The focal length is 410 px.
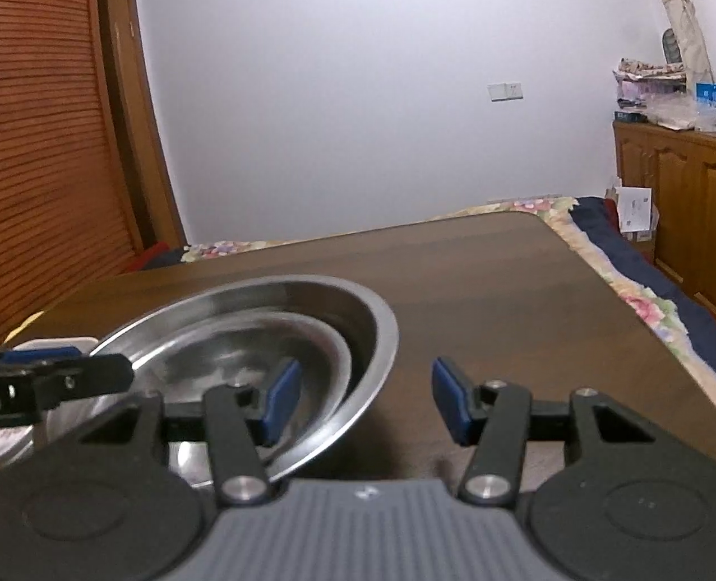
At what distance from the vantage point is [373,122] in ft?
6.516

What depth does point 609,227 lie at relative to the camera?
106.7 cm

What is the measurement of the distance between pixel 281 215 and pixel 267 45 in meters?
0.953

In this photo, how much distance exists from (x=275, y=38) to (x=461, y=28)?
0.966m

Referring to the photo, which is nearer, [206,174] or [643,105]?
[643,105]

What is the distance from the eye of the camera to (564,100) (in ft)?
5.808

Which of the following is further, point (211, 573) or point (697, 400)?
point (697, 400)

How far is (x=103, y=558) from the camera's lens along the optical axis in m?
0.039

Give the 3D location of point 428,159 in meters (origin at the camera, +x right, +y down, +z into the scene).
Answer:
(0.356, -0.666, 2.024)

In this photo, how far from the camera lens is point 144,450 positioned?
2.54 inches

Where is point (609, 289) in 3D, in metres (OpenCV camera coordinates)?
(0.175, 0.001, 0.252)

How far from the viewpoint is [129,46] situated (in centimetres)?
181.5

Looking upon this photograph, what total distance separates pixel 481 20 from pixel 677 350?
1.852 metres

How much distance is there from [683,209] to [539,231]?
1.400 meters

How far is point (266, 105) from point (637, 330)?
2175 millimetres

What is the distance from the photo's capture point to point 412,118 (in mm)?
1950

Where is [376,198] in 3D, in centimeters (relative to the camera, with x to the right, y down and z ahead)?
(9.6, -48.4, 214.3)

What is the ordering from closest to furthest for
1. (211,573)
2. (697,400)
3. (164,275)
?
(211,573)
(697,400)
(164,275)

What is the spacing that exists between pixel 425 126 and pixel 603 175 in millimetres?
1002

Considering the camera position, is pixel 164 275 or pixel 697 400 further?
pixel 164 275

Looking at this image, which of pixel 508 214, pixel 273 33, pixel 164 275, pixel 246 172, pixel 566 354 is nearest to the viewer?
pixel 566 354

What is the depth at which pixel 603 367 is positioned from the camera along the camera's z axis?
185 mm

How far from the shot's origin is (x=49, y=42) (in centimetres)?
82.9
